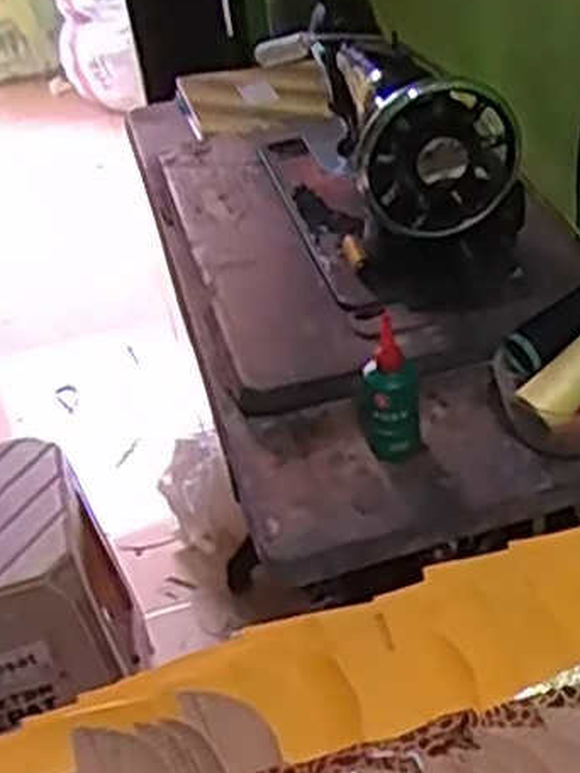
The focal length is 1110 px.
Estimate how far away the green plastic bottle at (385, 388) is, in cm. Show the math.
Endpoints: (384, 314), (391, 462)
Actual span ≈ 11.3 cm
Span in the image = √((391 - 384)² + (462 - 314)²) = 148 px
Depth = focal length · actual span / span in the image = 1110 · 11.3 / 148 = 84.8 cm
